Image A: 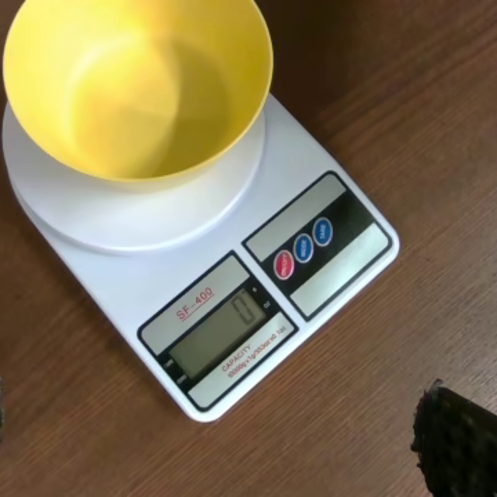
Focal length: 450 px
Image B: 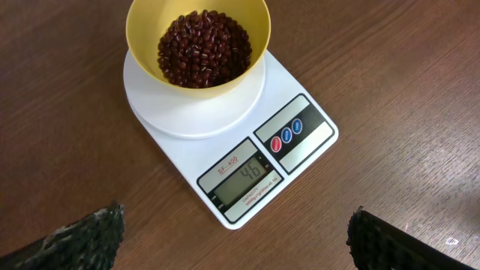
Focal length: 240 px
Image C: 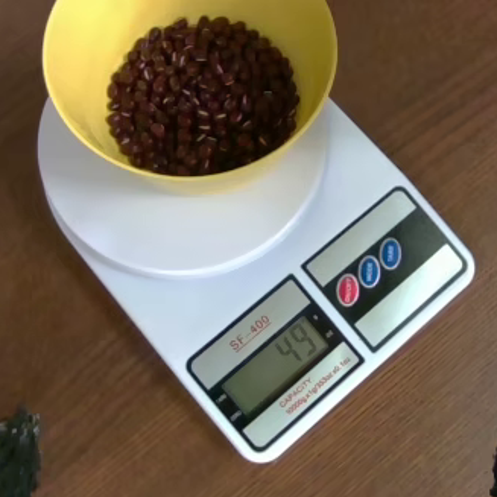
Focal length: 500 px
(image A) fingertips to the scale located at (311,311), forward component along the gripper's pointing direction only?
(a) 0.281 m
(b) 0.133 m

b

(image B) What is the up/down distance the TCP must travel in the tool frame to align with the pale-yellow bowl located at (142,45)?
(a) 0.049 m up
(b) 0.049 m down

a

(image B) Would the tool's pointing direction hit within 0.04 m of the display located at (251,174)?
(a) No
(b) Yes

a

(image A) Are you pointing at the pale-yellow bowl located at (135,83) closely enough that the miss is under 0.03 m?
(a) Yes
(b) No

b

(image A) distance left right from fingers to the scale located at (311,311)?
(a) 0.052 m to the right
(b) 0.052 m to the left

a

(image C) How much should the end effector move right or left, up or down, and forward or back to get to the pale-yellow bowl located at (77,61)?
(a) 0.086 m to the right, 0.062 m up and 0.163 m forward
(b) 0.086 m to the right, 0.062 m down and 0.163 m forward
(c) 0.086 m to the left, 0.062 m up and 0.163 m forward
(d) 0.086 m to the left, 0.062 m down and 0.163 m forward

c

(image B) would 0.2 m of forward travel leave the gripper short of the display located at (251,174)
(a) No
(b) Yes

a

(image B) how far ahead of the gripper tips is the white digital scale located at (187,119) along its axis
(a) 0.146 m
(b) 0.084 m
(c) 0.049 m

a

